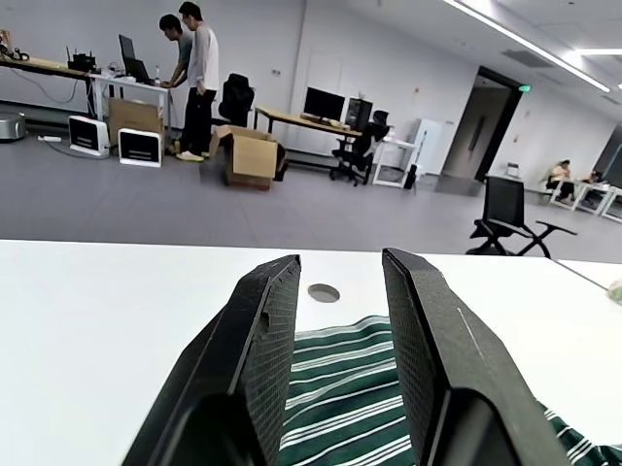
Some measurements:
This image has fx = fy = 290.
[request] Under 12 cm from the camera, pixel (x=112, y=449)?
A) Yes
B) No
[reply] B
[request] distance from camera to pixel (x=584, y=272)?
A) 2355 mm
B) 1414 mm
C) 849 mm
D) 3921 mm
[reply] C
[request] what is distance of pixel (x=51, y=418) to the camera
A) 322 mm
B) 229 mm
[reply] B
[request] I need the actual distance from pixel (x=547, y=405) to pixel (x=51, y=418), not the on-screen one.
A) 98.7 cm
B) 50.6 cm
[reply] B
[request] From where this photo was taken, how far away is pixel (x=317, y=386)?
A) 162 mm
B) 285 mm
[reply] B
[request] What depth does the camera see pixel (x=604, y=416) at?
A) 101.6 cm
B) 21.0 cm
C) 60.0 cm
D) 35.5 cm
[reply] D
